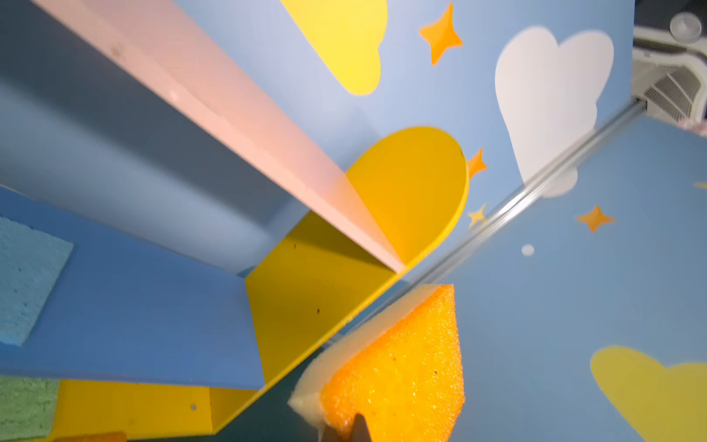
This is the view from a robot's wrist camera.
> How far off is the spot at (518, 83) from whoever took this picture? Reply in plain English.
Roughly 60.0 centimeters from the viewpoint.
> What's the camera depth reading for the spot at (446, 351)? Reply in plain English.
Roughly 15.0 centimeters.
> The spot at (500, 193) and the spot at (28, 59): distance? Reply in plain English.
approx 85.2 centimeters
> Identify the one closer to the camera: the spot at (351, 402) or the spot at (500, 193). Reply in plain English.
Looks like the spot at (351, 402).
> camera to the spot at (257, 208) distance pls
Reply in plain English.
It's 55.3 centimeters away.
> Which has the larger depth value, the spot at (613, 68) or the spot at (28, 59)? Reply in plain English.
The more distant is the spot at (613, 68).
